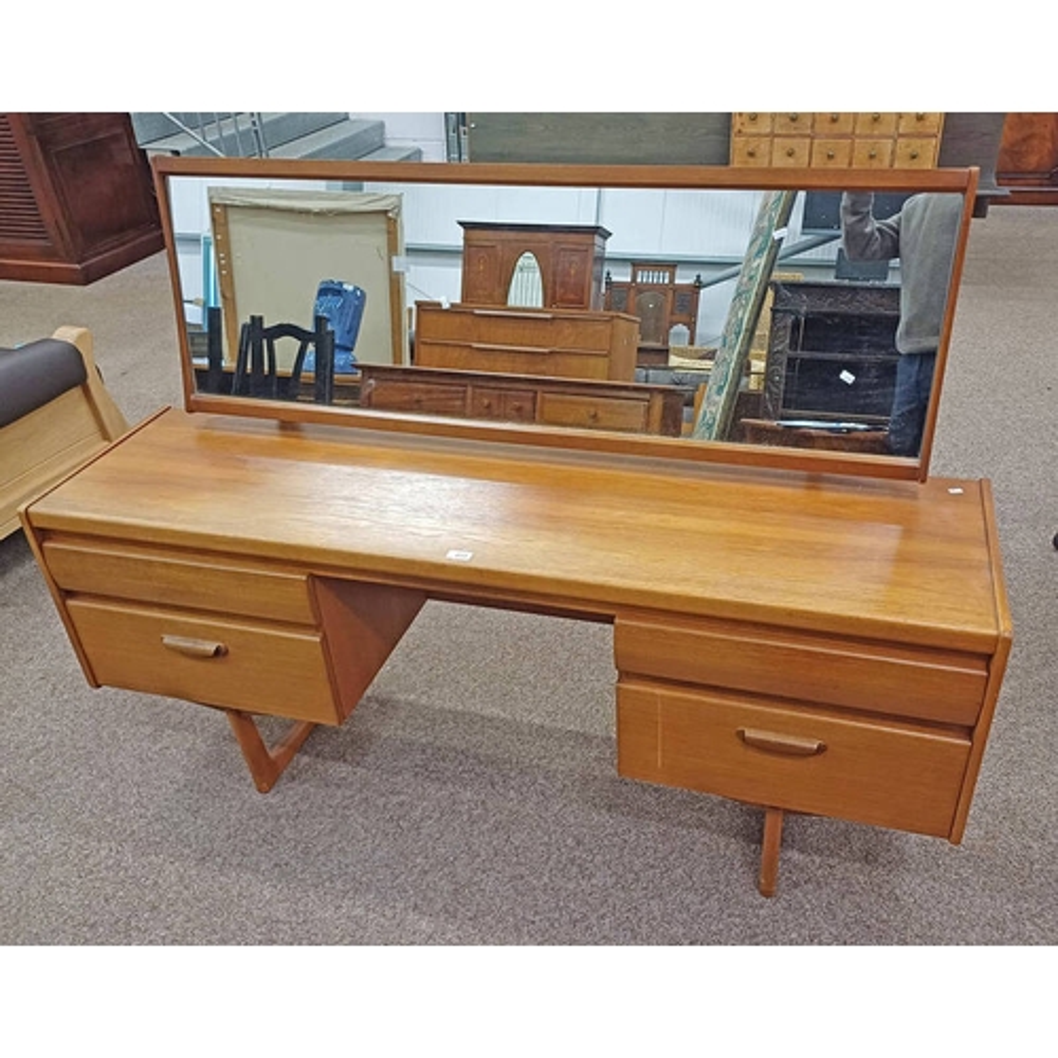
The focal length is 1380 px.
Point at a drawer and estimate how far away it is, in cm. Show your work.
Location: (805, 667)
Edges: (614, 642), (982, 692)
Span in pixels = √((982 − 614)² + (692 − 642)²) = 371 px
Actual span ≈ 52.2 cm
Depth = focal length × actual span / span in pixels = 1380 × 52.2 / 371 = 194.2 cm
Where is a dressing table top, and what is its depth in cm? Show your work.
Location: (557, 530)
Edges: (58, 487), (997, 572)
Span in pixels = √((997 − 58)² + (572 − 487)²) = 943 px
Actual span ≈ 144.2 cm
Depth = focal length × actual span / span in pixels = 1380 × 144.2 / 943 = 211.0 cm
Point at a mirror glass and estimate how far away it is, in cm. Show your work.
Location: (580, 299)
Edges: (174, 261), (949, 324)
Span in pixels = √((949 − 174)² + (324 − 261)²) = 778 px
Actual span ≈ 124.3 cm
Depth = focal length × actual span / span in pixels = 1380 × 124.3 / 778 = 220.5 cm
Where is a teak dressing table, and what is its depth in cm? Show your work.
Location: (563, 523)
Edges: (39, 498), (1004, 642)
Span in pixels = √((1004 − 39)² + (642 − 498)²) = 976 px
Actual span ≈ 149.1 cm
Depth = focal length × actual span / span in pixels = 1380 × 149.1 / 976 = 210.8 cm
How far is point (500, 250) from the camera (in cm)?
223.3
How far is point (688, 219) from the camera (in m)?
2.153
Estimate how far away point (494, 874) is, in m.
2.438
